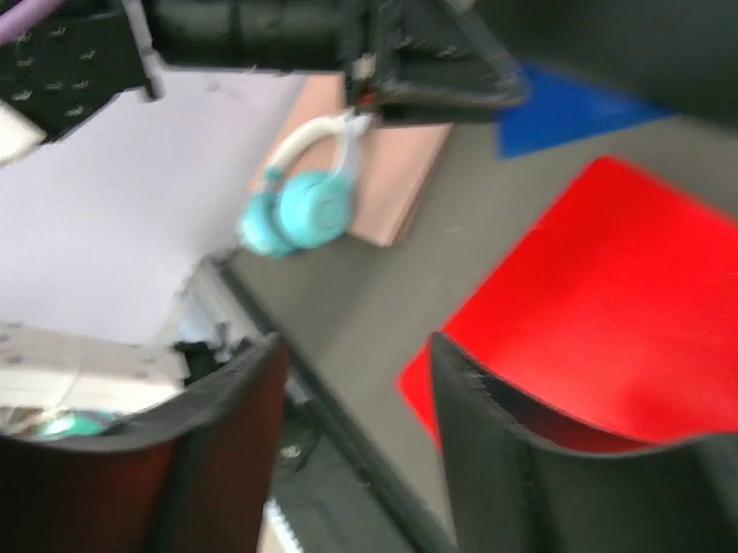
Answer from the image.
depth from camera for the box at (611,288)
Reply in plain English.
That's 304 millimeters.
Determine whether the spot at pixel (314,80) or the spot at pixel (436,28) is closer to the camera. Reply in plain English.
The spot at pixel (436,28), I think.
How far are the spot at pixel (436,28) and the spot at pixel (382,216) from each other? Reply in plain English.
287 millimeters
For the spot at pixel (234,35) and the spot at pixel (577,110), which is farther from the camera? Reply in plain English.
The spot at pixel (577,110), by depth.
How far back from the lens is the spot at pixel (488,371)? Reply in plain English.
Its depth is about 110 millimeters.
